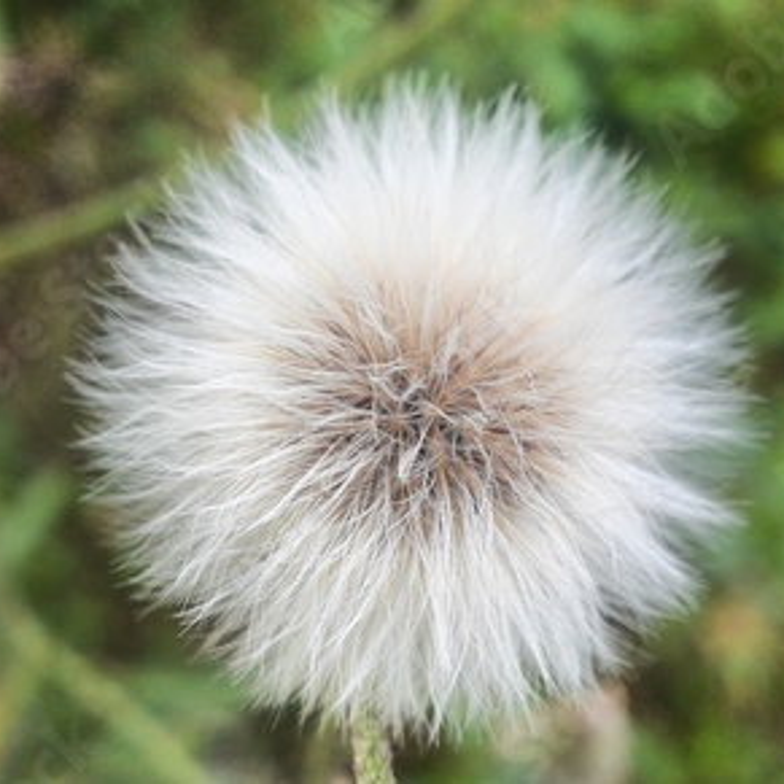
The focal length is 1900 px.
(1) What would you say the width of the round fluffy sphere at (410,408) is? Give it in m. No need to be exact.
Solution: 0.03
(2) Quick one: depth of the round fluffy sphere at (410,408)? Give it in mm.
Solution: 86
